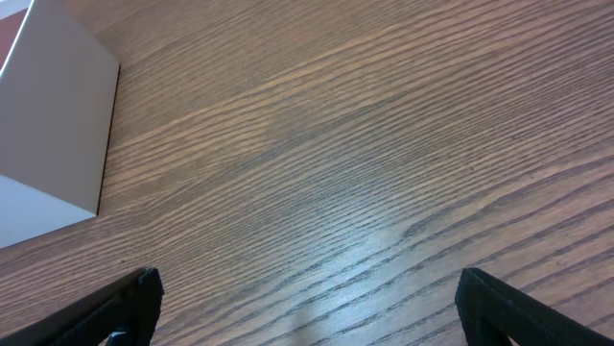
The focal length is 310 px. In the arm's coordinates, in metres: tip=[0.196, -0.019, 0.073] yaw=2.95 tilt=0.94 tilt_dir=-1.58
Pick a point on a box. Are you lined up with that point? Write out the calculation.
Box: pixel (60, 68)
Going straight down, the gripper lands at: (341, 309)
Offset right in the image ≈ -0.216 m
Offset up in the image ≈ 0.179 m
Image right, in the arm's axes = (cos(yaw), sin(yaw)) = (cos(2.95), sin(2.95)) = (-0.982, 0.190)
Image up, in the arm's axes = (-sin(yaw), cos(yaw)) = (-0.190, -0.982)
Move = offset right × image right + offset up × image up = -0.216 × (-0.982, 0.190) + 0.179 × (-0.190, -0.982) = (0.178, -0.217) m
New position = tip + move = (0.196, -0.019) + (0.178, -0.217) = (0.374, -0.236) m
Length of the move = √(0.178² + (-0.217)²) = 0.281 m
Lined up (within 0.02 m)? 0.281 ≥ 0.02, so no
